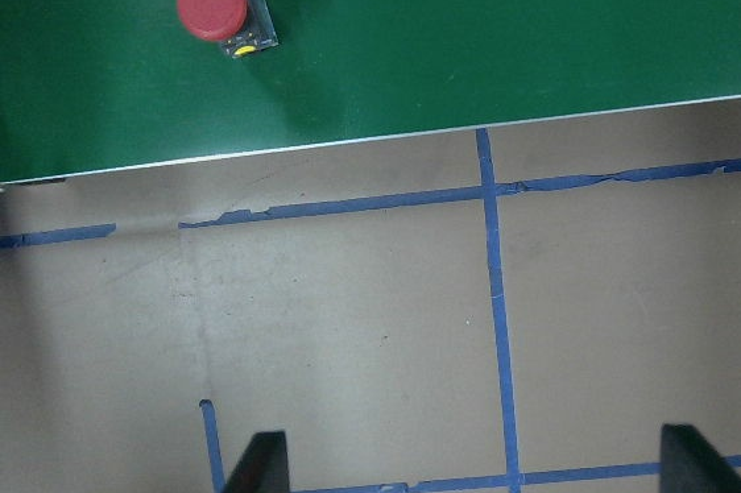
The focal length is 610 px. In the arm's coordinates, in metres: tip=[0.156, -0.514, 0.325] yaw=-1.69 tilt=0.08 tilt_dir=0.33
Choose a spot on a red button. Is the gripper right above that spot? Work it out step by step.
Red button: pixel (212, 3)
Spot straight below the gripper: (456, 277)
Offset right in the picture ≈ -0.139 m
Offset up in the picture ≈ 0.180 m
Picture right, in the arm's axes = (cos(yaw), sin(yaw)) = (cos(-1.69), sin(-1.69)) = (-0.119, -0.993)
Picture up, in the arm's axes = (-sin(yaw), cos(yaw)) = (0.993, -0.119)
Move = offset right × picture right + offset up × picture up = -0.139 × (-0.119, -0.993) + 0.180 × (0.993, -0.119) = (0.195, 0.117) m
Target = tip + move = (0.156, -0.514) + (0.195, 0.117) = (0.351, -0.397) m
Length of the move = √(0.195² + 0.117²) = 0.227 m
Lined up (within 0.02 m)? 0.227 ≥ 0.02, so no
